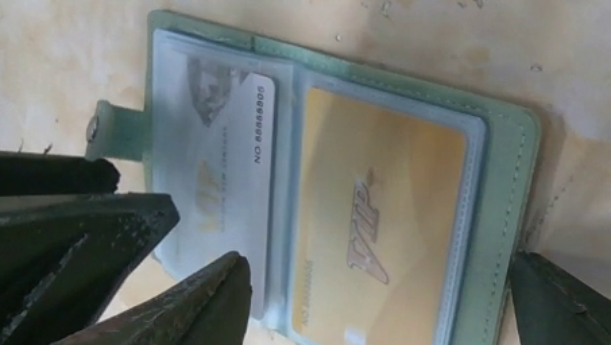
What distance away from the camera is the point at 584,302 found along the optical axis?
10.0cm

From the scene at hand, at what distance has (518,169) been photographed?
0.14 metres

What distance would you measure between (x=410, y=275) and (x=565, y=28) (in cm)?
8.1

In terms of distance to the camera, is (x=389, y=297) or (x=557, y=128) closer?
(x=557, y=128)

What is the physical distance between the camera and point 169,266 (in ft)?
0.83

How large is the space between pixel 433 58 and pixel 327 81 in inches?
1.46

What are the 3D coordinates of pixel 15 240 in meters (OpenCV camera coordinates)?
(-0.078, 0.019, 0.173)

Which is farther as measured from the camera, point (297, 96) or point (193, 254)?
point (193, 254)

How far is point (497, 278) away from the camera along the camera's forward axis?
0.15m

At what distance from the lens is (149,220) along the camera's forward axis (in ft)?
0.68

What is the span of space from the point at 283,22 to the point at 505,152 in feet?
0.28

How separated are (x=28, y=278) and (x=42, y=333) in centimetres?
2.0

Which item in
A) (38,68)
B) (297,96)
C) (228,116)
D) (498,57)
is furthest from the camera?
(38,68)

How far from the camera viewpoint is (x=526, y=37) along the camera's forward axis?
13.4 cm

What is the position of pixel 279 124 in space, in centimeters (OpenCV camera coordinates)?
(-0.8, -1.5, 19.3)

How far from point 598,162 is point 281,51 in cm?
10.5

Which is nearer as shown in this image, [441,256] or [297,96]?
[441,256]

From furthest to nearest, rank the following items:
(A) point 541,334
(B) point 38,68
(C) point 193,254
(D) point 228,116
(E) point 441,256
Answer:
(B) point 38,68 > (C) point 193,254 > (D) point 228,116 > (E) point 441,256 > (A) point 541,334

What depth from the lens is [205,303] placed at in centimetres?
11.8

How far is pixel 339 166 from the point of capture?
7.10 inches

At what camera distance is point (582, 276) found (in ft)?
0.44

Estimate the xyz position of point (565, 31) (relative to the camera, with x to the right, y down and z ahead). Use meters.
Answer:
(0.060, -0.033, 0.127)
